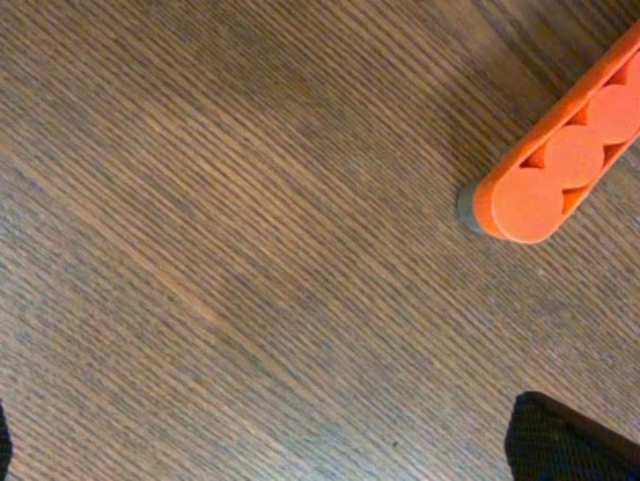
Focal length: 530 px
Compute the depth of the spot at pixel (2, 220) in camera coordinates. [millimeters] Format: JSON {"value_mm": 130}
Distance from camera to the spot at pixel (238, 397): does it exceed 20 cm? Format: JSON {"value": false}
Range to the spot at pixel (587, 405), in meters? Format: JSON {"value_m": 0.165}
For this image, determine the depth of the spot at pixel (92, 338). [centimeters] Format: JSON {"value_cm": 13.6}
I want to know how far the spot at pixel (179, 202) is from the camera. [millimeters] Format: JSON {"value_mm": 138}
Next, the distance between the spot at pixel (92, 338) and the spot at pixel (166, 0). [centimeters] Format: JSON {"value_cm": 9.1}
